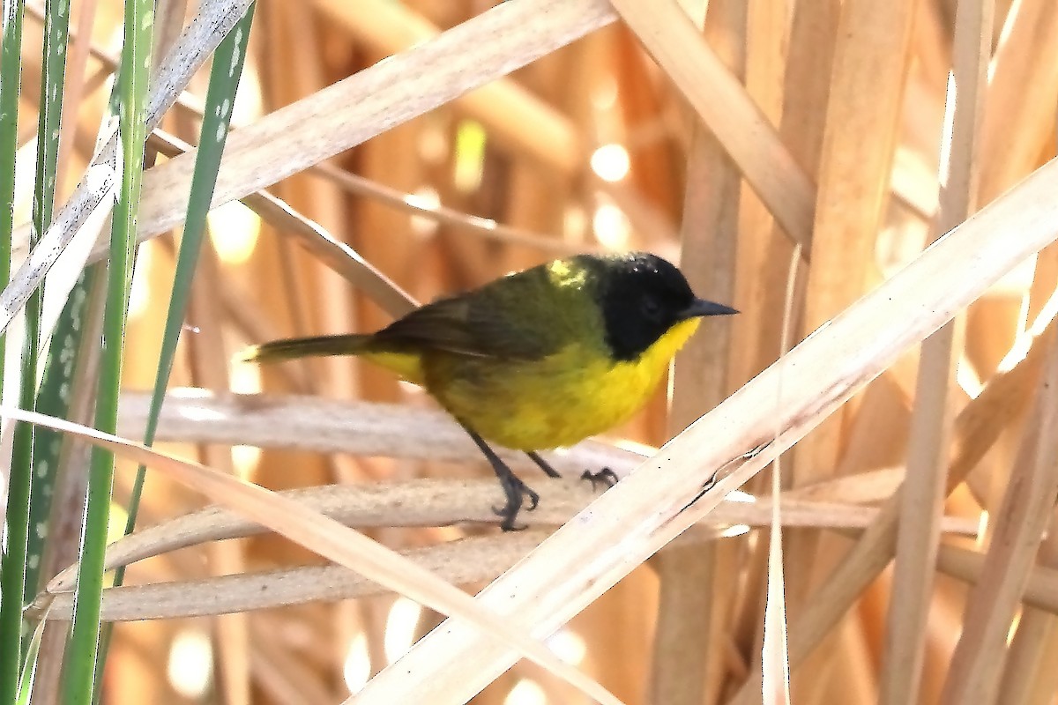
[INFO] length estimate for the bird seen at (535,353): 13 centimeters
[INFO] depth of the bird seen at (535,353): 43 centimeters
